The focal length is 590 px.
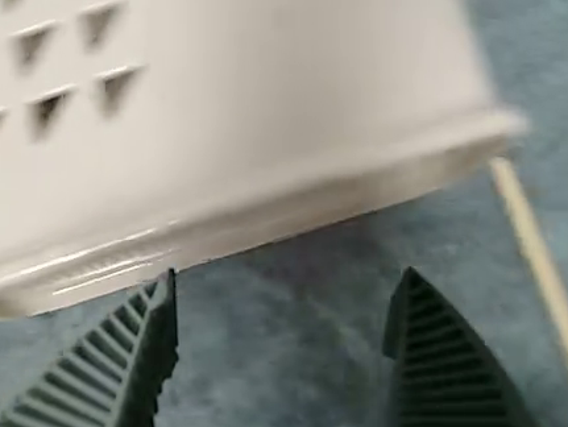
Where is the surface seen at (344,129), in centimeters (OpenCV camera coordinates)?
(1.2, -1.6, 11.9)

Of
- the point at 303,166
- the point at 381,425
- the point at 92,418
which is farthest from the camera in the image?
the point at 381,425

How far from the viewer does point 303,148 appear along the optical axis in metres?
0.119

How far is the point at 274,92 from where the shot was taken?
0.122m

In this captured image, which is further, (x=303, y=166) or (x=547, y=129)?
(x=547, y=129)

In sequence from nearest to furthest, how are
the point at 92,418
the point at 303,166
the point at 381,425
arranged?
the point at 92,418 → the point at 303,166 → the point at 381,425

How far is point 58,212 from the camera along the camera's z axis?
118 millimetres

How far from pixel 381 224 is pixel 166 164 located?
89 mm

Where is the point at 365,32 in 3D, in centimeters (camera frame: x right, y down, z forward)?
(1.6, -3.7, 12.3)

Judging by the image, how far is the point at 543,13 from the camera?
0.660ft

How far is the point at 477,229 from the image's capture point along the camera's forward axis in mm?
189

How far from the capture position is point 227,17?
0.411ft

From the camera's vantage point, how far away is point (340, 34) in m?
0.123

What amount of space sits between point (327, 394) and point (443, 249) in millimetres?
56

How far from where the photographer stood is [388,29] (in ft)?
0.402

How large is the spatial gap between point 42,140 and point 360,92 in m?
0.066

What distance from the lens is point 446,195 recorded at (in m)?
0.191

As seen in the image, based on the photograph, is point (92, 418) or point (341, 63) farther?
point (341, 63)

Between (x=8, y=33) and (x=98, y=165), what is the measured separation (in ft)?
0.120

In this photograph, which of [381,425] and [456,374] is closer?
[456,374]

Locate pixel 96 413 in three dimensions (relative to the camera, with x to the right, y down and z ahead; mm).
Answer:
(-29, 31, 89)

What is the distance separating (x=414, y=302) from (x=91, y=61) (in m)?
0.083
